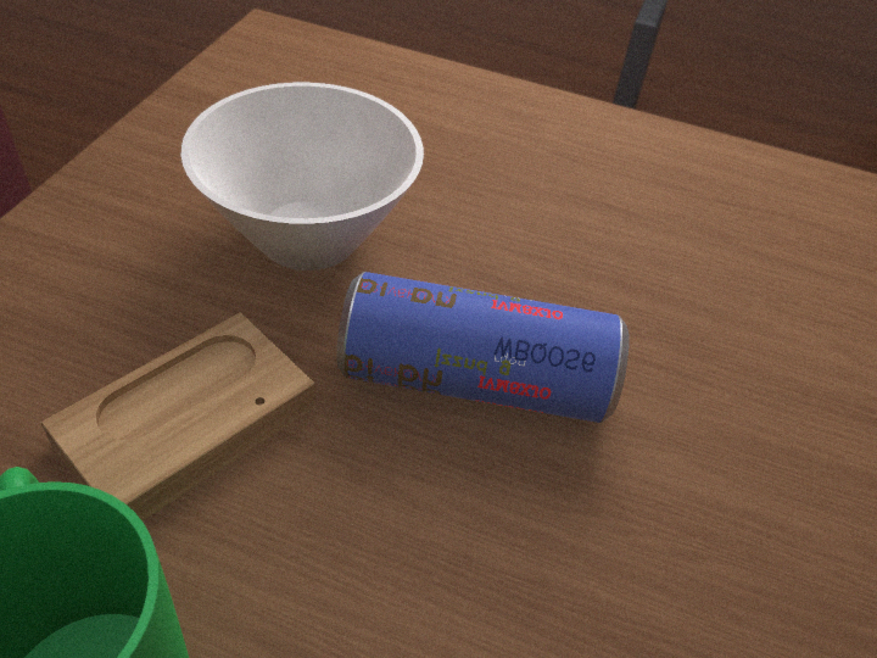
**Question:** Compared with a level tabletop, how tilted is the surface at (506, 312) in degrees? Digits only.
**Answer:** 1

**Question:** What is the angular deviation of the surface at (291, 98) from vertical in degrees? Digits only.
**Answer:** 24

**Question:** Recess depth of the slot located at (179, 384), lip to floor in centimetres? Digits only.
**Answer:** 0.5

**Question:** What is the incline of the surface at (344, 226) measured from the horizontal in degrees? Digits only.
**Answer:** 66

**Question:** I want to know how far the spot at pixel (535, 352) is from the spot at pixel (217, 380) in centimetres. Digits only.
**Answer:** 15.1

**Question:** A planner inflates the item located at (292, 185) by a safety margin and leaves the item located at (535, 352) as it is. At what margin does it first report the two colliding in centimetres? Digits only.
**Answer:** 2.5

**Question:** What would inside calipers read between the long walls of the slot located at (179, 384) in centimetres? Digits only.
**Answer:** 3.0

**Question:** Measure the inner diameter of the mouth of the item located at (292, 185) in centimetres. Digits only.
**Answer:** 12.0

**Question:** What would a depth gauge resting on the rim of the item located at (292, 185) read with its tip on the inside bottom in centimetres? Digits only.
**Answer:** 5.9

